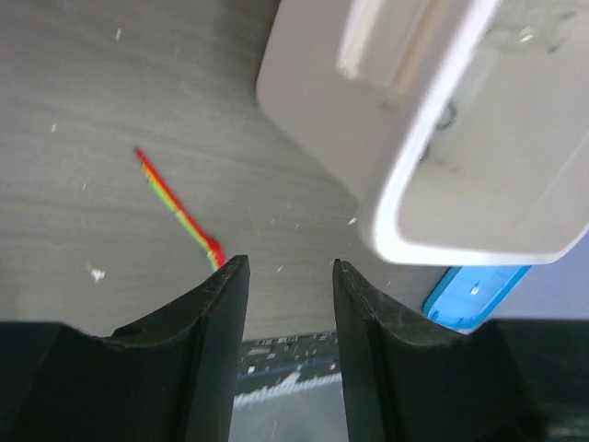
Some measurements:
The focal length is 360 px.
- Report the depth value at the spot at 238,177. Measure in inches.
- about 13 inches
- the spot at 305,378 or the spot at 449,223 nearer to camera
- the spot at 449,223
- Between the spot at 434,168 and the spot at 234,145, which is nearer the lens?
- the spot at 234,145
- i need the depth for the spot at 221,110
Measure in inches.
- about 11 inches
